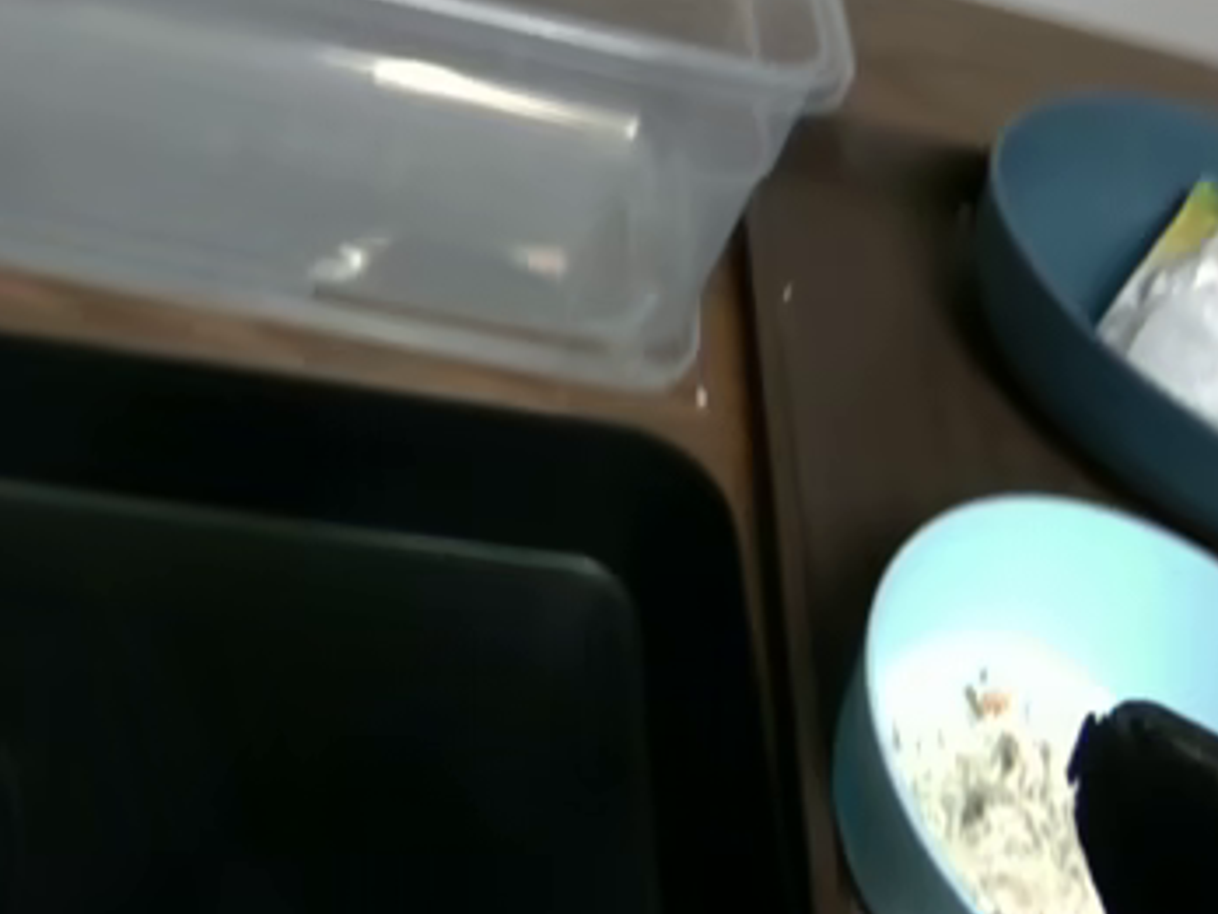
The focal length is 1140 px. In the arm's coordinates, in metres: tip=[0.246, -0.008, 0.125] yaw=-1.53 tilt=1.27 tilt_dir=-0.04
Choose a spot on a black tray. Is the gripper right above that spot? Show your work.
Black tray: pixel (64, 432)
Spot straight below the gripper: below the image
Error right in the image: about -0.077 m
Error up in the image: about 0.123 m
Image right, in the arm's axes = (cos(yaw), sin(yaw)) = (cos(-1.53), sin(-1.53)) = (0.041, -0.999)
Image up, in the arm's axes = (-sin(yaw), cos(yaw)) = (0.999, 0.041)
Move = error right * image right + error up * image up = -0.077 * (0.041, -0.999) + 0.123 * (0.999, 0.041) = (0.120, 0.082) m
New position = tip + move = (0.246, -0.008) + (0.120, 0.082) = (0.366, 0.074) m
Length of the move = sqrt(0.120^2 + 0.082^2) = 0.145 m
Lined up (within 0.02 m)? 0.145 >= 0.02, so no
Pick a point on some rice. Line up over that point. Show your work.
Rice: pixel (974, 761)
Spot straight below the gripper: below the image
Error right in the image: about 0.132 m
Error up in the image: about 0.076 m
Image right, in the arm's axes = (cos(yaw), sin(yaw)) = (cos(-1.53), sin(-1.53)) = (0.041, -0.999)
Image up, in the arm's axes = (-sin(yaw), cos(yaw)) = (0.999, 0.041)
Move = error right * image right + error up * image up = 0.132 * (0.041, -0.999) + 0.076 * (0.999, 0.041) = (0.081, -0.129) m
New position = tip + move = (0.246, -0.008) + (0.081, -0.129) = (0.327, -0.137) m
Length of the move = sqrt(0.081^2 + (-0.129)^2) = 0.152 m
Lined up already (within 0.02 m)? 0.152 >= 0.02, so no
